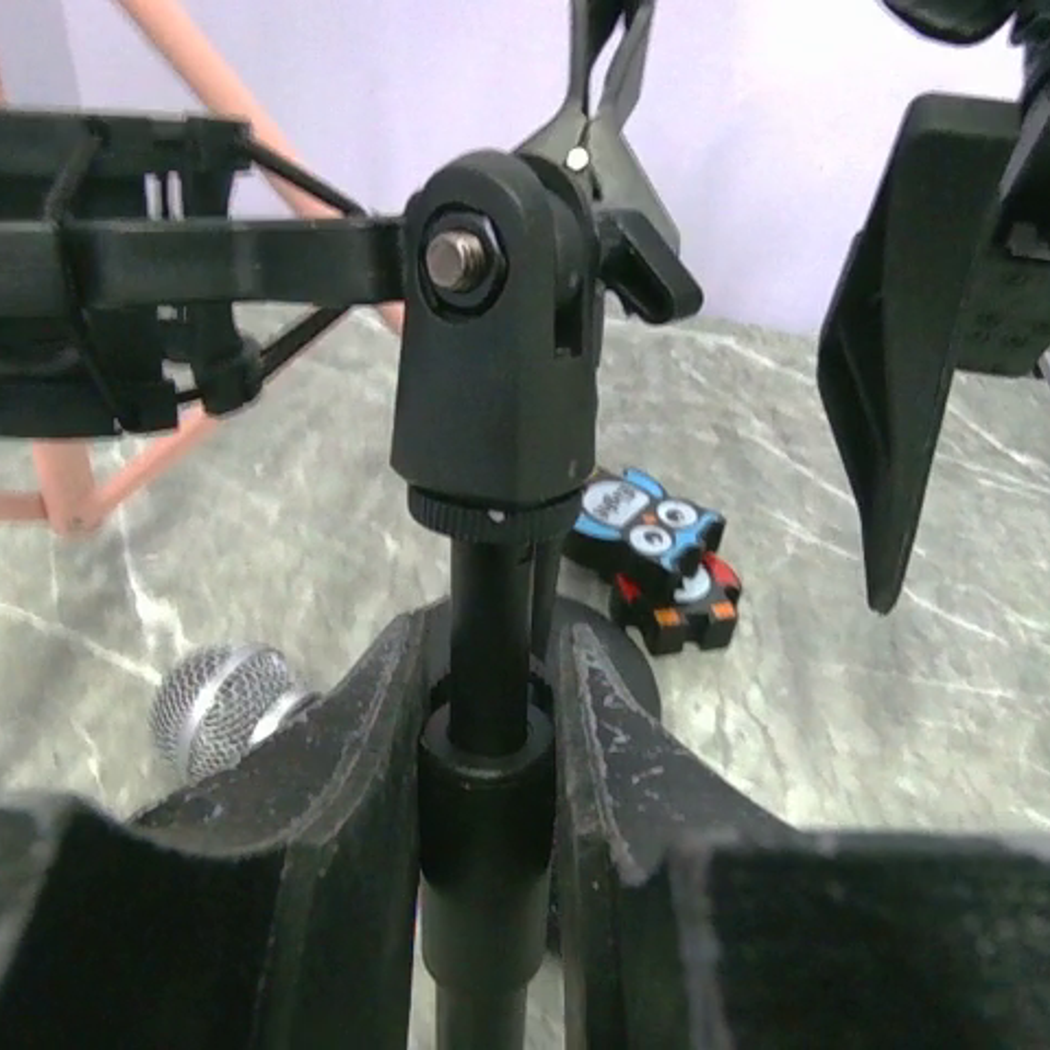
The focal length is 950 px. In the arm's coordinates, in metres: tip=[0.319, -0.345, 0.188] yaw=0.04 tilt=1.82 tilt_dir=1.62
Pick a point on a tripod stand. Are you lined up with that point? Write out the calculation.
Tripod stand: pixel (497, 351)
Spot straight below the gripper: below the picture
Gap right in the picture: about -0.002 m
Gap up in the picture: about -0.023 m, after correcting for the viewing angle (in raw pixels, the point is above the landing spot)
Picture right, in the arm's axes = (cos(yaw), sin(yaw)) = (cos(0.04), sin(0.04)) = (0.999, 0.040)
Picture up, in the arm's axes = (-sin(yaw), cos(yaw)) = (-0.040, 0.999)
Move = gap right * picture right + gap up * picture up = -0.002 * (0.999, 0.040) + (-0.023) * (-0.040, 0.999) = (-0.001, -0.023) m
New position = tip + move = (0.319, -0.345) + (-0.001, -0.023) = (0.318, -0.368) m
Distance to move = sqrt((-0.001)^2 + (-0.023)^2) = 0.023 m
Lined up (within 0.02 m)? 0.023 >= 0.02, so no
